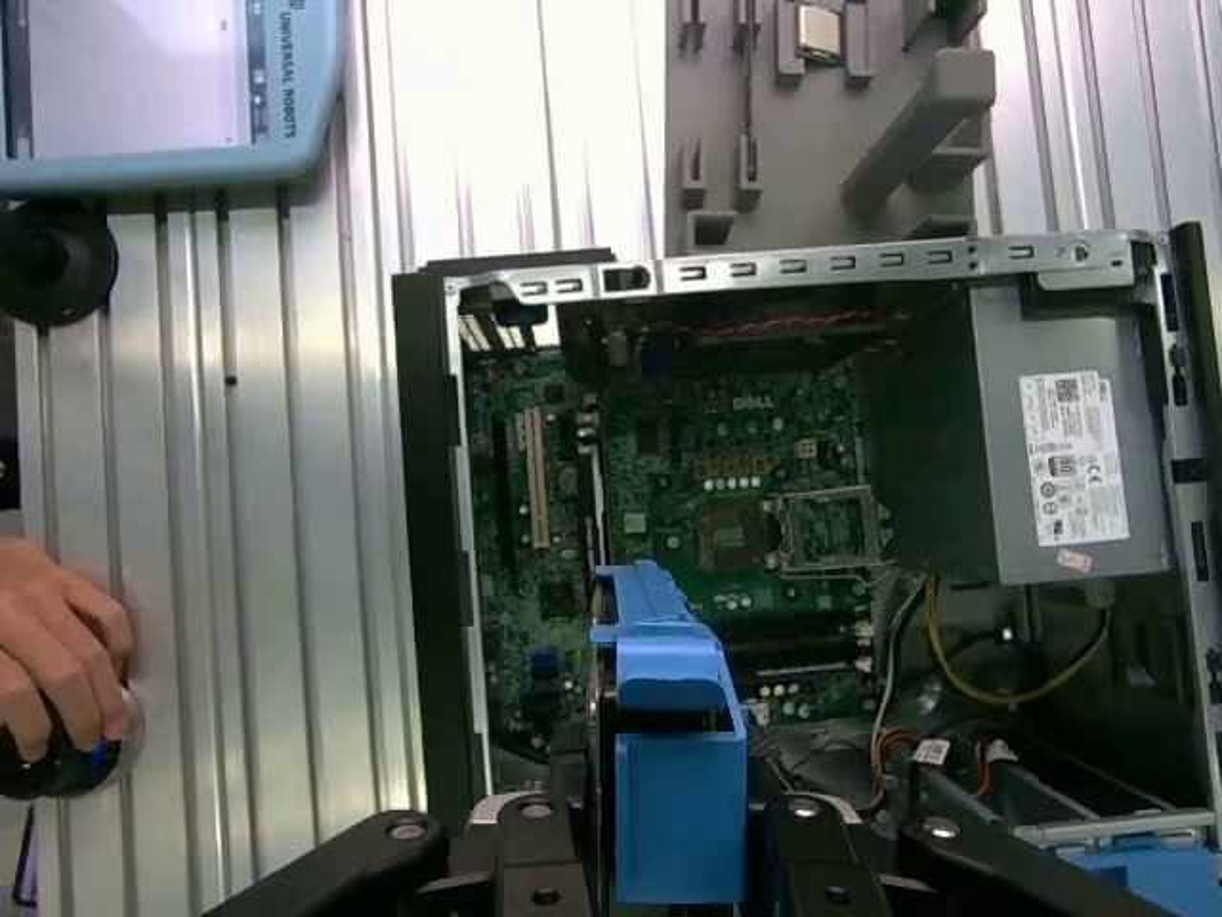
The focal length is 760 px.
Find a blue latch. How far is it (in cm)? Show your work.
Pixel: (680, 774)
Edge pixels: (615, 739), (743, 727)
Size in pixels = √((743 - 615)² + (739 - 727)²) = 129 px
Physical size ≈ 2.1 cm
Distance = focal length · physical size / size in pixels = 760 · 2.1 / 129 = 12.4 cm
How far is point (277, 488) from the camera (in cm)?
48.8
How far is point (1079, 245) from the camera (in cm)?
33.4
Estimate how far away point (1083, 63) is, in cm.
52.3
